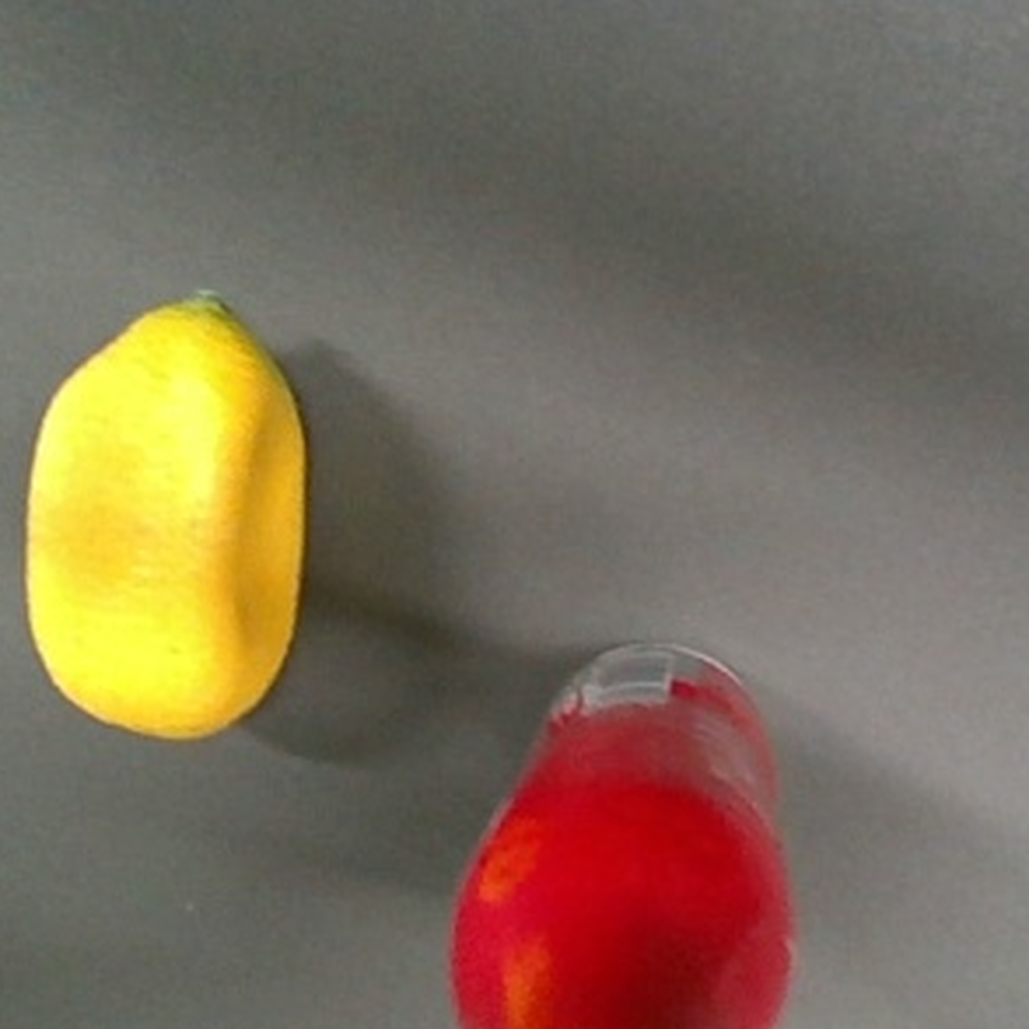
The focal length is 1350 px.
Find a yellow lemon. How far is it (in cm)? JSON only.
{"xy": [169, 519], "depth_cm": 24.1}
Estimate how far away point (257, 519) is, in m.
0.25
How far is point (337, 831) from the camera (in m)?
0.30
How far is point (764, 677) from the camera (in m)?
0.30
